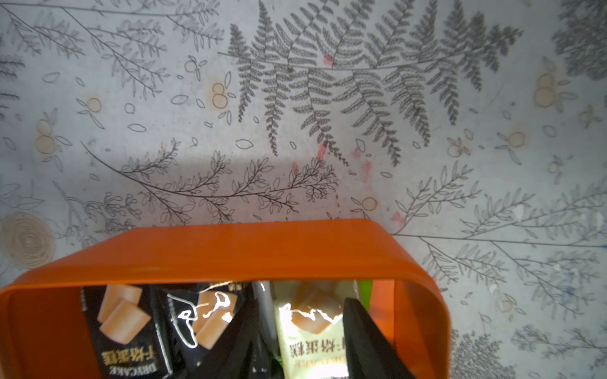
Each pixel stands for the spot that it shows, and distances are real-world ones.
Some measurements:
[request] how far apart the spot at column 323, row 74 and the spot at column 55, row 230
[reply] ~19.7 centimetres
[request] how far apart the spot at column 57, row 104 and the spot at column 278, row 224
[reply] ~15.1 centimetres
[request] how far apart the spot at column 130, row 159 and the spot at column 349, row 63
[reply] ~14.3 centimetres
[request] what is distance of the spot at column 349, row 63 to the camera
[reply] ~11.9 centimetres
